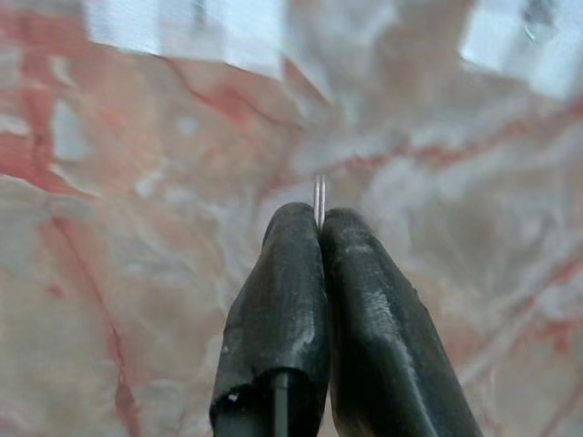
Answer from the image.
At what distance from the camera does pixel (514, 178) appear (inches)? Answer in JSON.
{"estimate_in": 12.2}

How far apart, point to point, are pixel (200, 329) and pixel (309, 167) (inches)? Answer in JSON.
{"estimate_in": 6.6}

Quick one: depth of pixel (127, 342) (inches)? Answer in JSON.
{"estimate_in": 11.8}

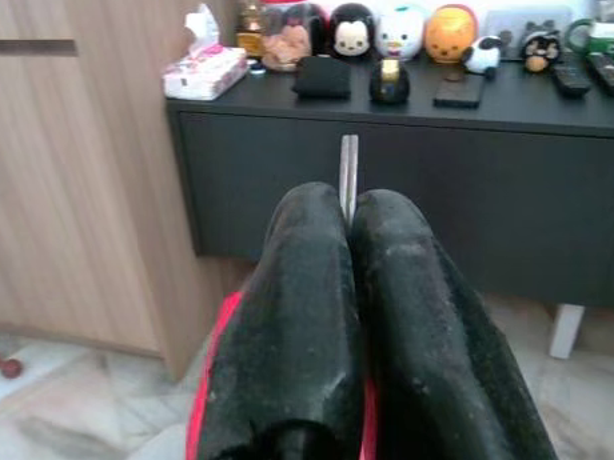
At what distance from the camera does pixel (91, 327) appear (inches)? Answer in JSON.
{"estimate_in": 44.8}

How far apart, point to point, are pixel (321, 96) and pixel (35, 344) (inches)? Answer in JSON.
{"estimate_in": 35.7}

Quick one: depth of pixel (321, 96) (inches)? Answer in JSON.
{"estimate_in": 38.1}

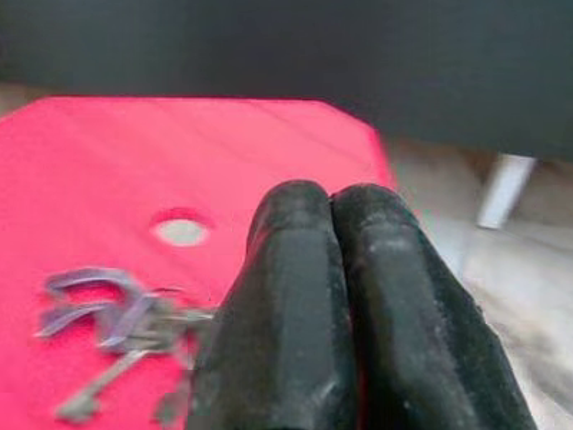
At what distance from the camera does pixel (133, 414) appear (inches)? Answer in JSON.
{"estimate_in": 10.0}

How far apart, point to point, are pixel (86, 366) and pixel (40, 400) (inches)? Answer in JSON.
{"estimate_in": 0.9}

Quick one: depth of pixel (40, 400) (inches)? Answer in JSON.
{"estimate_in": 10.1}

